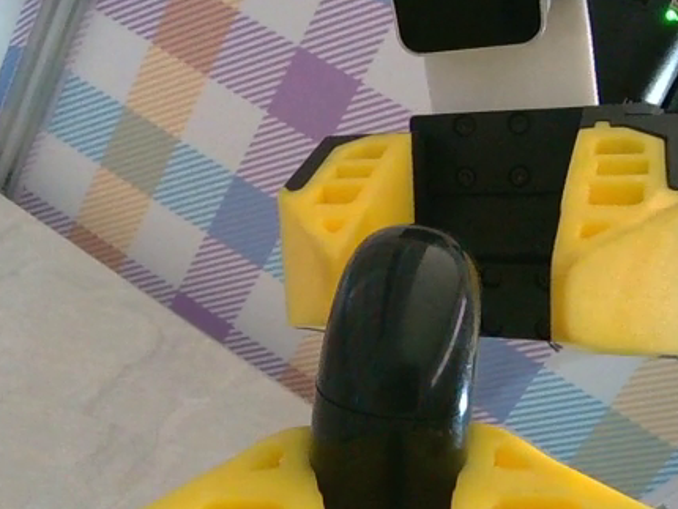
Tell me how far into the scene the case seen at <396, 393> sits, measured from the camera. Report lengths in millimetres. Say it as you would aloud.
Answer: Seventy millimetres
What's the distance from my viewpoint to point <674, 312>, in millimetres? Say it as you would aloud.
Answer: One hundred eight millimetres
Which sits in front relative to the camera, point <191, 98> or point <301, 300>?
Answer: Point <301, 300>
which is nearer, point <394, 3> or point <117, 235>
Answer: Point <394, 3>
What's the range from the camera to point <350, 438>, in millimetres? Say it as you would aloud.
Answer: Seventy-two millimetres
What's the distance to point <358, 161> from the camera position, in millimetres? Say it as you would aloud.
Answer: One hundred fifty-four millimetres
